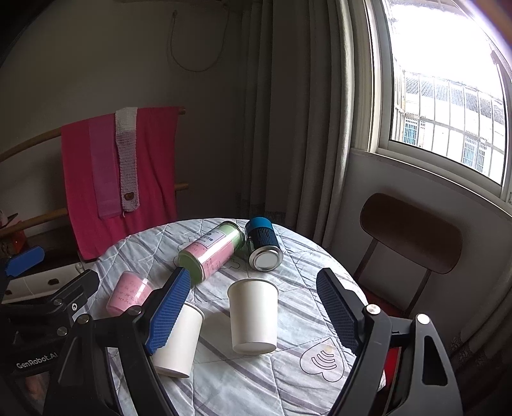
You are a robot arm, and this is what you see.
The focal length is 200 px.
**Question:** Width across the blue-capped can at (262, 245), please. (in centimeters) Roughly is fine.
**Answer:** 6

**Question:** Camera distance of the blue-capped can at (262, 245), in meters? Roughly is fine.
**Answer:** 0.35

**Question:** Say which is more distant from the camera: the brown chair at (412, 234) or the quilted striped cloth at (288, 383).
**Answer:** brown chair

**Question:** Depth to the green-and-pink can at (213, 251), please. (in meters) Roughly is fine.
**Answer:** 0.33

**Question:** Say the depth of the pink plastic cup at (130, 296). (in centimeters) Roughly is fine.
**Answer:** 22

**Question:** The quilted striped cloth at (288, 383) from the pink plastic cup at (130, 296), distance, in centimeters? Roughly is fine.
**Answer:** 23

